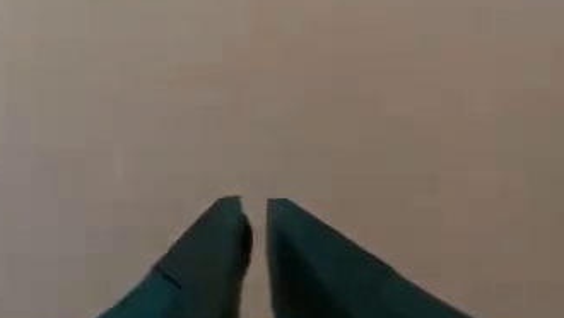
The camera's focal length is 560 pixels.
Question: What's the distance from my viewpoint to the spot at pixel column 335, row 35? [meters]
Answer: 0.141

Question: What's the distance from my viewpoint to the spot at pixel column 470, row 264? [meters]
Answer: 0.135

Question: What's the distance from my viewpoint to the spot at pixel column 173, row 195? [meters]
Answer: 0.126

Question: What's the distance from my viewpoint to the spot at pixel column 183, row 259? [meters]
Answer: 0.077

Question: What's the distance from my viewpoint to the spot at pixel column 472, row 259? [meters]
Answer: 0.135

